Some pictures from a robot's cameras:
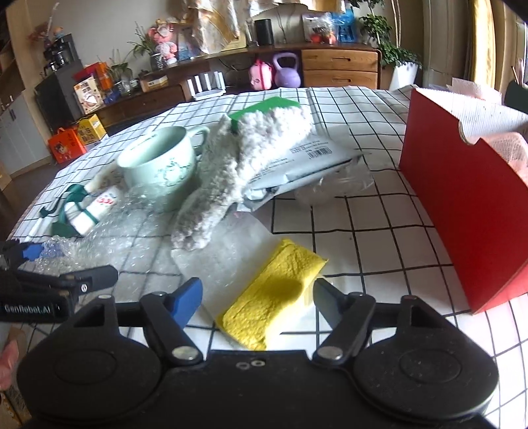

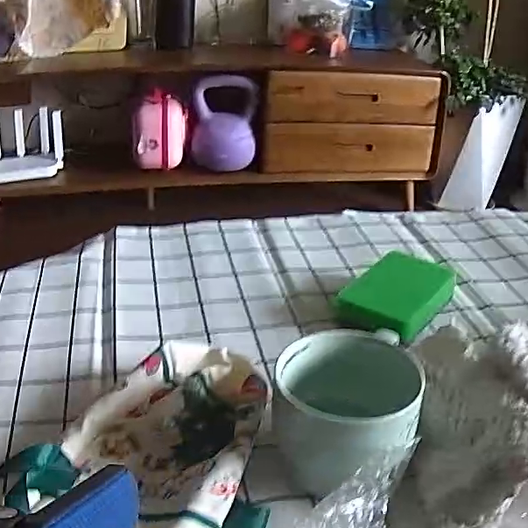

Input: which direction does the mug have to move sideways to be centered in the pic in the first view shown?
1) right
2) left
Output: 1
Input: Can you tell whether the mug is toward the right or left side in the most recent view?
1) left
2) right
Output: 2
